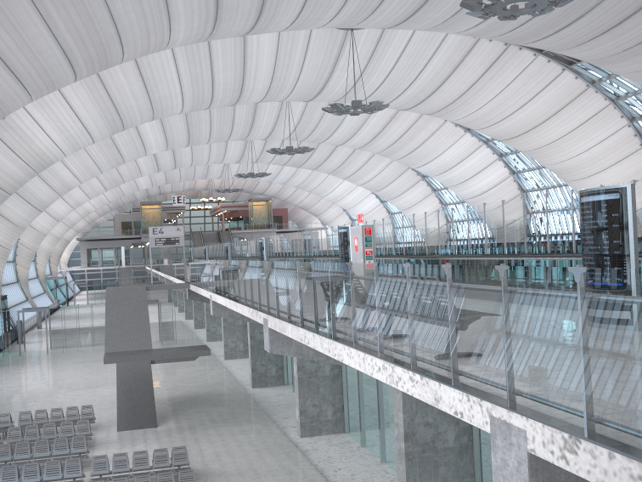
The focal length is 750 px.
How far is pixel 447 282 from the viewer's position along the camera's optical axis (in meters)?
6.50

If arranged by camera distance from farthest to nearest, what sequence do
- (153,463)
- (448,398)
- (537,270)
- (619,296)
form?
(153,463)
(448,398)
(537,270)
(619,296)

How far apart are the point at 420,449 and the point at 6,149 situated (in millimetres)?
35921

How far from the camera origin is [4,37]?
26.5 metres

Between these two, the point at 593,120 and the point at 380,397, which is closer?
the point at 380,397

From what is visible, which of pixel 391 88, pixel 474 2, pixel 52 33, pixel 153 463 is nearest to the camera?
pixel 153 463

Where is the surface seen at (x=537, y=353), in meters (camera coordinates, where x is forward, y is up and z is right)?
(5.10, -0.76, 1.47)

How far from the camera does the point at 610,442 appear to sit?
14.3ft

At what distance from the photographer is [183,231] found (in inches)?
1349

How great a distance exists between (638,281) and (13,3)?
26009mm

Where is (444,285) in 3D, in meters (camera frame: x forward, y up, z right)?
(6.55, -0.38, 1.07)

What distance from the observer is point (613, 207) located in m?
9.80

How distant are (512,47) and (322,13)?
61.6 feet

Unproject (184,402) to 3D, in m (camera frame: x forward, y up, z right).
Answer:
(31.89, -6.84, -5.78)

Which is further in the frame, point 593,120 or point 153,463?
point 593,120

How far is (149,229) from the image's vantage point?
33.9 metres

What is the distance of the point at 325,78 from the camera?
49614mm

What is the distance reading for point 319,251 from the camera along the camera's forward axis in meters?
35.6

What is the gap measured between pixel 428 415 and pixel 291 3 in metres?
21.4

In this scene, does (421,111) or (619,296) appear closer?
(619,296)

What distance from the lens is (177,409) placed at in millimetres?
30548

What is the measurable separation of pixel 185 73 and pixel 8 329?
2111 centimetres

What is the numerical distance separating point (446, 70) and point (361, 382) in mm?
31008
